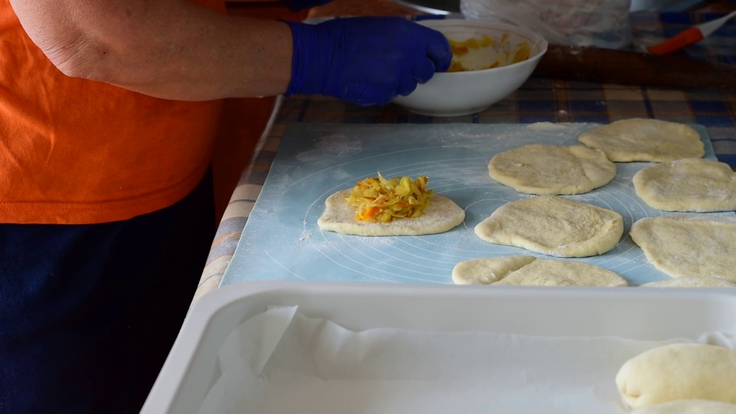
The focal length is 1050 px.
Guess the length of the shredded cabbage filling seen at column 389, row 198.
Roughly 7.5 cm at its longest.
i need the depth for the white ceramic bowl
Depth: 107.6 cm.
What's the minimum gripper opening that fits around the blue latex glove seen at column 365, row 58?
Somewhere near 8.3 cm.
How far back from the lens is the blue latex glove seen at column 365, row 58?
The blue latex glove seen at column 365, row 58 sits about 101.9 cm away.
